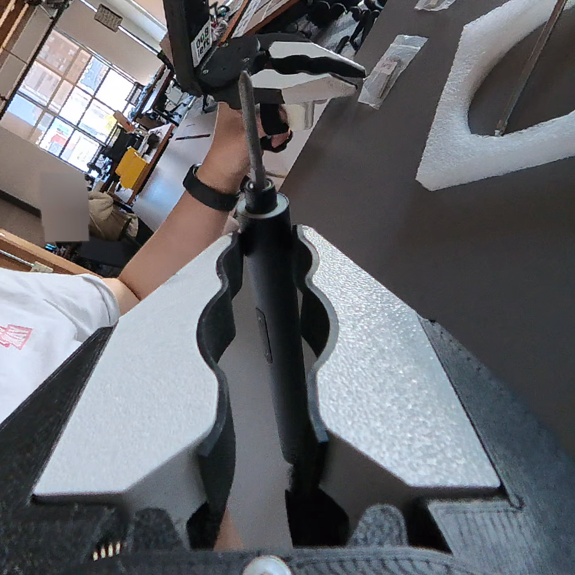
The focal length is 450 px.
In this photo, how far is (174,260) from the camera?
51.8 centimetres

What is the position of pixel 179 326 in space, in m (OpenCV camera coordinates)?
(-0.023, 0.008, 0.094)

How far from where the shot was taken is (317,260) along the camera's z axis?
0.380 ft

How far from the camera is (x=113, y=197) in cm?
385.3

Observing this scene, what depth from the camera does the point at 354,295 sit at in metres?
0.104

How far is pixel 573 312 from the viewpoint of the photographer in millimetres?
171

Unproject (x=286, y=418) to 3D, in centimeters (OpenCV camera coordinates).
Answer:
(-0.1, 5.1, 17.7)

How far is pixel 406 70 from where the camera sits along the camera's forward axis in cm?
34.4

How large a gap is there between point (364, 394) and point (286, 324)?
7.6cm

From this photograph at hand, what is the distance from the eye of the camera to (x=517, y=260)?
0.650 feet

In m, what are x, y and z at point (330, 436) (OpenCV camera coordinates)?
(0.007, 0.024, 0.072)

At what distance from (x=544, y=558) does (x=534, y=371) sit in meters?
0.129

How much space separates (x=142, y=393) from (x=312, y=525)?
0.521 ft

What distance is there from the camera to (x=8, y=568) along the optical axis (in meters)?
0.055

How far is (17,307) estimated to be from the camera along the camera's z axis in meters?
0.379
